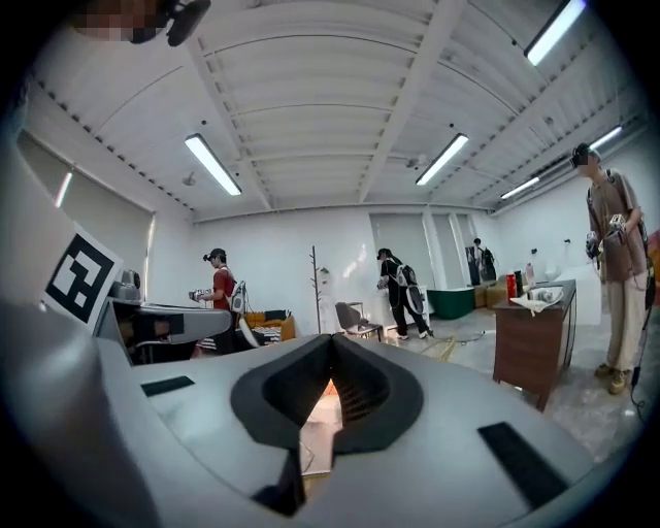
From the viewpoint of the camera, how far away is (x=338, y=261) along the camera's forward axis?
3.149 m

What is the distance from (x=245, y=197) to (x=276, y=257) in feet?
4.633

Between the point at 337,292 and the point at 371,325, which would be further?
the point at 337,292

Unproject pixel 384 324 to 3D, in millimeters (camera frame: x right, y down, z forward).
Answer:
(960, 1211, 2556)

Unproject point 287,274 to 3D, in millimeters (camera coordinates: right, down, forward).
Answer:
(-861, 368, 3034)

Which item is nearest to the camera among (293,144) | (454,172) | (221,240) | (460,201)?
(293,144)

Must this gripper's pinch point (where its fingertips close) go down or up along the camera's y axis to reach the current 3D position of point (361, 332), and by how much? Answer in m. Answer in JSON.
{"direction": "down", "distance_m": 0.903}

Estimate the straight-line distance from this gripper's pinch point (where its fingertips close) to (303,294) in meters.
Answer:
2.990

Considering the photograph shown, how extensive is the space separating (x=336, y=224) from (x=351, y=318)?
209.3cm

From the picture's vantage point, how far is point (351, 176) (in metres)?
2.667

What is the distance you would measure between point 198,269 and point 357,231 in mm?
3674

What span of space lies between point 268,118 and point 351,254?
8.717 ft

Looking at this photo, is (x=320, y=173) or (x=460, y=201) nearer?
(x=320, y=173)

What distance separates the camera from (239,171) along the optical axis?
2123mm

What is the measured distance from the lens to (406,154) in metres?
2.069

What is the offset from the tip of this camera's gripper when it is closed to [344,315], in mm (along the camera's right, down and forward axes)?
(198, 705, 1822)

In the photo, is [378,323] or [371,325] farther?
[378,323]

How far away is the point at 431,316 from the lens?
9.893ft

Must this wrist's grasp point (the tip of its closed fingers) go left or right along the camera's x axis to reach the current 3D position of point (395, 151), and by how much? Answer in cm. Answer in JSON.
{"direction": "right", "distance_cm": 102.2}

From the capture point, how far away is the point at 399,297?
238.4 cm

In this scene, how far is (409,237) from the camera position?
348.6cm

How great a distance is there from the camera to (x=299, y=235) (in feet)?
10.567

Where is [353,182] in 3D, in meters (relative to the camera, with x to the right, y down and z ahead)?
(0.449, -1.453, 2.846)

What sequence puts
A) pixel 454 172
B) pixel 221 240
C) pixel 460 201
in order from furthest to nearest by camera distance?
1. pixel 460 201
2. pixel 221 240
3. pixel 454 172

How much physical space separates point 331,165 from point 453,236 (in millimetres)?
3657

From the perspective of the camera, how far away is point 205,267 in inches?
114.69

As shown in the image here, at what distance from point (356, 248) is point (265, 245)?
6.296ft
